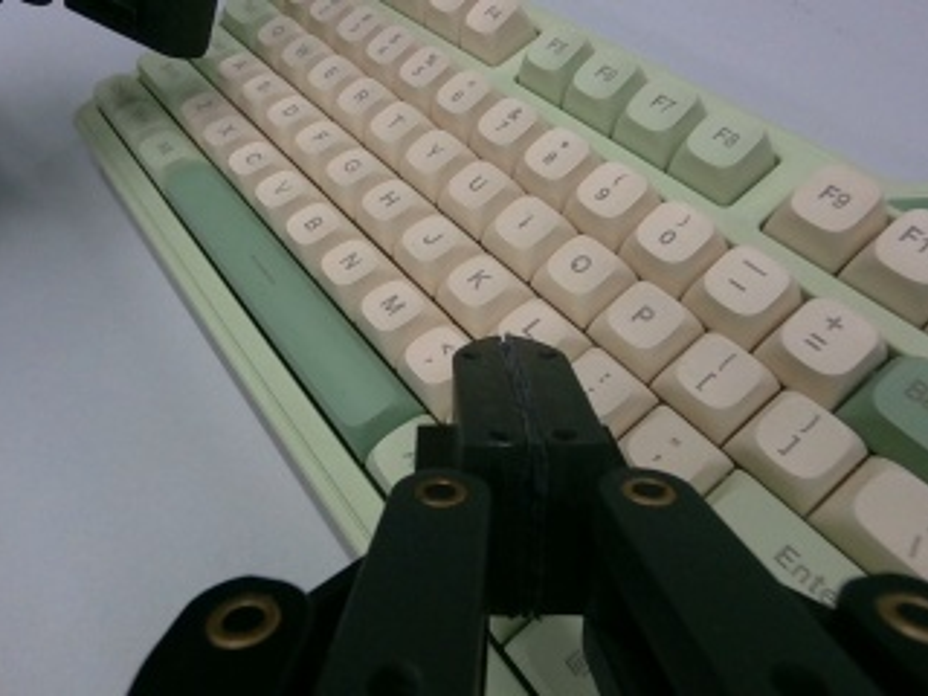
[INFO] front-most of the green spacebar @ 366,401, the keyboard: the green spacebar
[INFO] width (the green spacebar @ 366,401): 1.8 centimeters
